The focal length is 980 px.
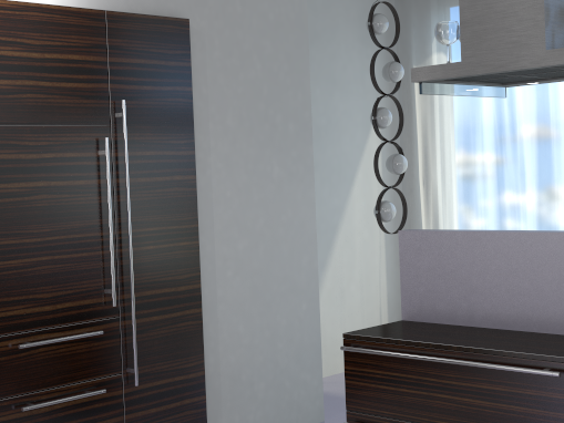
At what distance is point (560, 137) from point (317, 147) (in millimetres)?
1790

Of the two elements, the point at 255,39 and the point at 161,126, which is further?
the point at 255,39

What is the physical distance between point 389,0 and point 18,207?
15.6ft

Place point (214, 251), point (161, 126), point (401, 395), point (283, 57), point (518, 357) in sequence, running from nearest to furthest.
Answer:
point (518, 357)
point (401, 395)
point (161, 126)
point (214, 251)
point (283, 57)

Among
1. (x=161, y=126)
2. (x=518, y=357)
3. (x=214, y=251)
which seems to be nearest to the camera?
(x=518, y=357)

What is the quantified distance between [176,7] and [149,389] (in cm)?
212

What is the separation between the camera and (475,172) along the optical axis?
26.5 feet

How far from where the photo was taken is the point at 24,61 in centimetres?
465

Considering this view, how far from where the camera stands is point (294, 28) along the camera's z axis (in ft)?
20.4

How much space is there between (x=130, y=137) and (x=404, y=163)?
2.77 meters

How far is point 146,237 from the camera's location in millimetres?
5225

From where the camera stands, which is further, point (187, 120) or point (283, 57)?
point (283, 57)

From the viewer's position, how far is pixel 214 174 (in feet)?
18.7

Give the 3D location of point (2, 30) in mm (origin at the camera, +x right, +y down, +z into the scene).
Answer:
(-1325, -863, 4557)

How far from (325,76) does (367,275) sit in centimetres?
167

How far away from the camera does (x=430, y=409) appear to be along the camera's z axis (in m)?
4.34

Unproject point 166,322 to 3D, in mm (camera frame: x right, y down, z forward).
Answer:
(-628, 608, 5331)

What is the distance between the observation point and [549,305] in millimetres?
4471

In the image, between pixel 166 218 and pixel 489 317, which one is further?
pixel 166 218

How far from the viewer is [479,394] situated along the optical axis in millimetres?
4180

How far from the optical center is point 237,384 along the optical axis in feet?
19.1

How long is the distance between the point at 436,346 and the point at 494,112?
3.92 metres

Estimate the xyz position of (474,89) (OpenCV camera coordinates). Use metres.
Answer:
(1.01, -0.65, 5.33)
